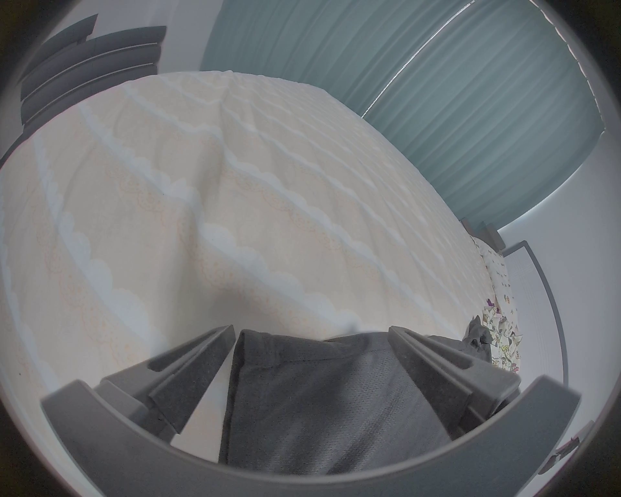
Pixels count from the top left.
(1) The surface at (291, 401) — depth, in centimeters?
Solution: 7.1 cm.
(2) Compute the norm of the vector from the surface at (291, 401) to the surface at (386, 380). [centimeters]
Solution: 7.9 cm.
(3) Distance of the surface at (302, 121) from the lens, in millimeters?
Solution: 282 mm.
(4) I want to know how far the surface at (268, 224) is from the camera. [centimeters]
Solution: 12.9 cm.
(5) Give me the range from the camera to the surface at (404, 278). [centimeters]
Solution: 19.3 cm.
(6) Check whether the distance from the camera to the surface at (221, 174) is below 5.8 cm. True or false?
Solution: False.
